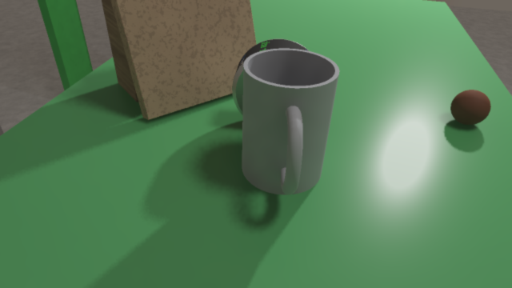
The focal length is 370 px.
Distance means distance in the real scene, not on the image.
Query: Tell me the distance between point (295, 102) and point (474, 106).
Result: 228 millimetres
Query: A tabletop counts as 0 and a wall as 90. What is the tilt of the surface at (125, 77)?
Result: 90 degrees
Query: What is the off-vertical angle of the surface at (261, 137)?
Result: 0 degrees
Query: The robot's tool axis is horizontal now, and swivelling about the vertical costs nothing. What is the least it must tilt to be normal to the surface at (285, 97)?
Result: 0 degrees
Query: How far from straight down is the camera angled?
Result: 54 degrees
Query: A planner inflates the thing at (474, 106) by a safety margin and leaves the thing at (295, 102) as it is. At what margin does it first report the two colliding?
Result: 165 millimetres
